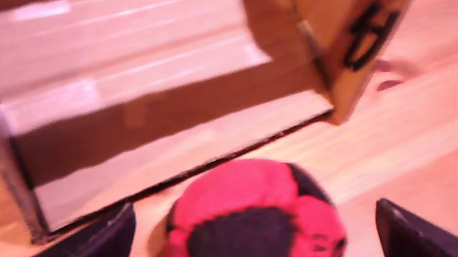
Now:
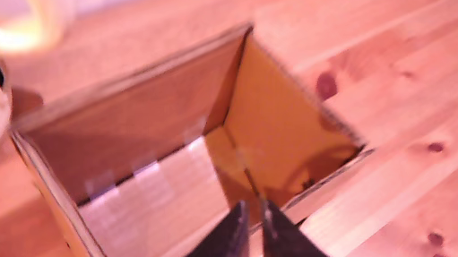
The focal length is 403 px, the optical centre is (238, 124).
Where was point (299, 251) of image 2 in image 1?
on the gripper
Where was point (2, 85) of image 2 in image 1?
out of view
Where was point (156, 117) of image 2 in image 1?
out of view
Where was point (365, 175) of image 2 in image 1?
out of view
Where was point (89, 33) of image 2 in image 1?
out of view
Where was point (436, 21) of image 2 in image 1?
out of view
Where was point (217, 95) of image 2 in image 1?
out of view
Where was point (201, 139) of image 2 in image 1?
out of view
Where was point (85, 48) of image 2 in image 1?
out of view
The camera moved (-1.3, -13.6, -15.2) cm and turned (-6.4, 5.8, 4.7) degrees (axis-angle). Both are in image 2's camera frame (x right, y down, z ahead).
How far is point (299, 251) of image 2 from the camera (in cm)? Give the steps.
Match in image 1: it moves with the camera, so can't triangulate
Estimated depth ~ 9.3 cm
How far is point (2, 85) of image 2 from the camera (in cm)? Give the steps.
Match in image 1: out of view, so can't triangulate
Estimated depth ~ 32.8 cm
